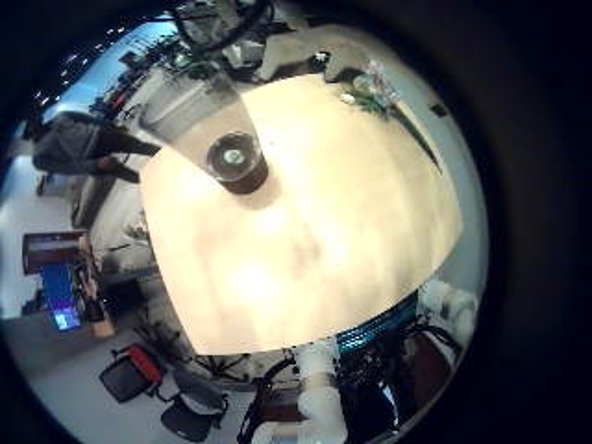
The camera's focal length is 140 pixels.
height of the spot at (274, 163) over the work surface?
0.0 inches.
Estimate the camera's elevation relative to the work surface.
12.4 inches.
